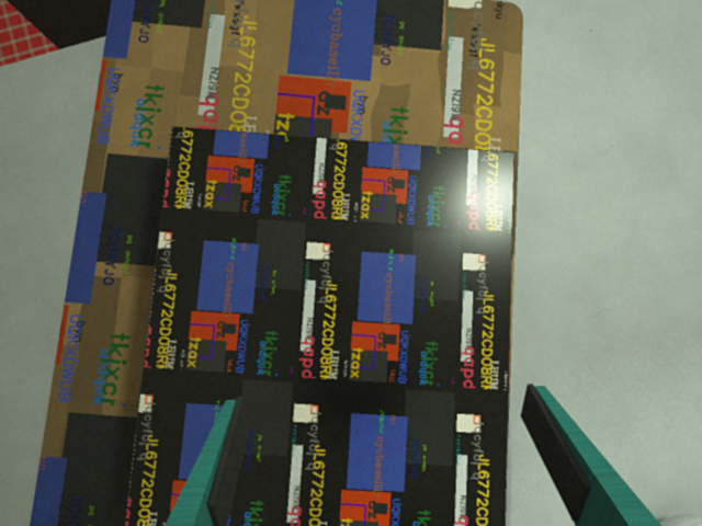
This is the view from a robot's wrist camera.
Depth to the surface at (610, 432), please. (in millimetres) 289 millimetres from the camera.
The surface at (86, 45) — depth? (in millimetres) About 308 millimetres.
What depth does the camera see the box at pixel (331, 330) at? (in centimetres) It's about 24.7 centimetres away.
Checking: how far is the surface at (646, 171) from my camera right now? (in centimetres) It's roughly 31.1 centimetres from the lens.
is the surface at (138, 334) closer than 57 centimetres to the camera yes
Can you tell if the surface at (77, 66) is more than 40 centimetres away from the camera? no
